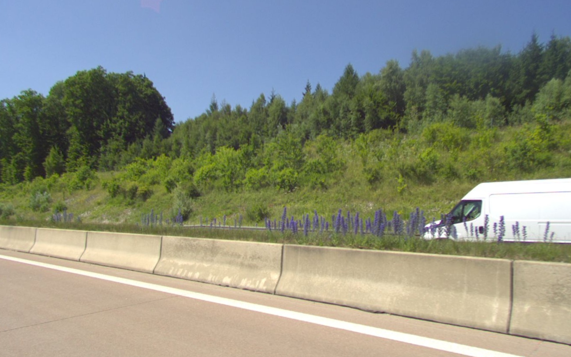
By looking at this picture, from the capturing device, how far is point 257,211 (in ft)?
127

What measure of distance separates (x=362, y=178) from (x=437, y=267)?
35.4 metres

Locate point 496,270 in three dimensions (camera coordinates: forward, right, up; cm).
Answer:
(530, 252, -107)

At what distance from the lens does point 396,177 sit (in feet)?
123

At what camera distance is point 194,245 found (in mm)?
8855

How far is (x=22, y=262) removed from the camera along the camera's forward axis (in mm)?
11527

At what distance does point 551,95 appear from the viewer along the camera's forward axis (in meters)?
51.0

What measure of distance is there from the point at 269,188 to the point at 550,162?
25.4 m

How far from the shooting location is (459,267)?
220 inches

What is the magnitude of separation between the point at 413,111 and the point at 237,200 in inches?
1209

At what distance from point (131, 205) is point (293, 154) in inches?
994

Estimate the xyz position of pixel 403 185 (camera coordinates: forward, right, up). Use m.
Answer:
(35.73, 9.49, -0.58)

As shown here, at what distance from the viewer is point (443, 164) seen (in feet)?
117

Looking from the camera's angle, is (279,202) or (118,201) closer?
(279,202)

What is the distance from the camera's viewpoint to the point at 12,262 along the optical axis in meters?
11.3

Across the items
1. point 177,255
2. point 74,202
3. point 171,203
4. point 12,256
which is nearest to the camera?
point 177,255

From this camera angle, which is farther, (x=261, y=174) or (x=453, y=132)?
(x=261, y=174)

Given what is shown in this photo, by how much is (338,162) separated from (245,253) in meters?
41.8

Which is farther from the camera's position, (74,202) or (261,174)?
(74,202)

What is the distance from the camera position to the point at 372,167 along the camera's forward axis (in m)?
39.8

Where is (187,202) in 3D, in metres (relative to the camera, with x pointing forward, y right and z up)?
(47.95, -10.90, -2.57)

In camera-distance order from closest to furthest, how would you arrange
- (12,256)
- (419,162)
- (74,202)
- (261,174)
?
(12,256)
(419,162)
(261,174)
(74,202)

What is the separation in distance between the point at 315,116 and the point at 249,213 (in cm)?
3664
